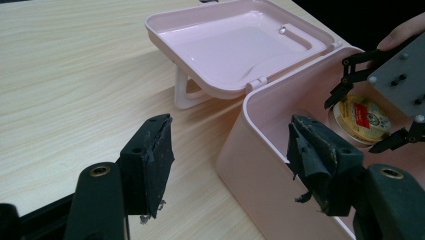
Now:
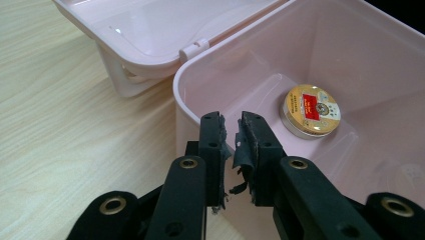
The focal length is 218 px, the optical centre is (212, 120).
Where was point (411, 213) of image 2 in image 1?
on the gripper
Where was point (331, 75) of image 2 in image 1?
hidden
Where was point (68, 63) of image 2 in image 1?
[134, 74]
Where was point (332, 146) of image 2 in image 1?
hidden
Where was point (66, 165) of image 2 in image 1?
hidden
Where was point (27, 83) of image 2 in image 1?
[103, 85]
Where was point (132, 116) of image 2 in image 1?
[181, 124]
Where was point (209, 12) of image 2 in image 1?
[259, 53]
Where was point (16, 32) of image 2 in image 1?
[98, 44]
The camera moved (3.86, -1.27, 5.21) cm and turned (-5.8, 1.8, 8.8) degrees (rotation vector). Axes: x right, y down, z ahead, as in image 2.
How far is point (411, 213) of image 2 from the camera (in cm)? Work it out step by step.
In image 1: it moves with the camera, so can't triangulate
Depth: about 5.5 cm
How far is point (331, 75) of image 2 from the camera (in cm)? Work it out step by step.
In image 1: hidden, so can't triangulate
Depth: about 27.1 cm
